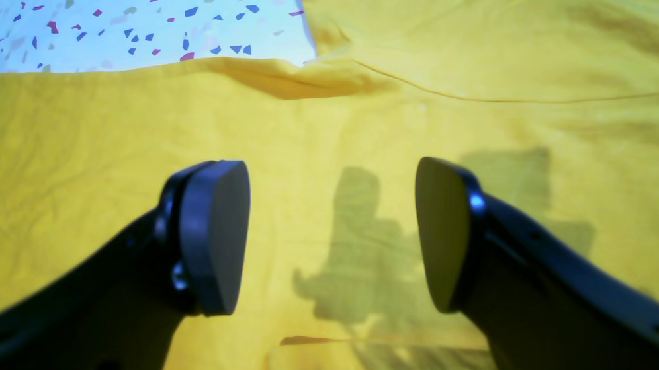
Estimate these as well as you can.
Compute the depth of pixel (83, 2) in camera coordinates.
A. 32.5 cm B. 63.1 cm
A
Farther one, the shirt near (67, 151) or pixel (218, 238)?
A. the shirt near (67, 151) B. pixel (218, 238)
A
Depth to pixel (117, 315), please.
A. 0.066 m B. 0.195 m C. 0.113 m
A
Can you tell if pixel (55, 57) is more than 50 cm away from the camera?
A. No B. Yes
A
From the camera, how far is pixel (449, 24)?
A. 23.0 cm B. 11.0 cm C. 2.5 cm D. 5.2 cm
A
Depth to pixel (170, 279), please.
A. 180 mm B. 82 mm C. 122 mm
B
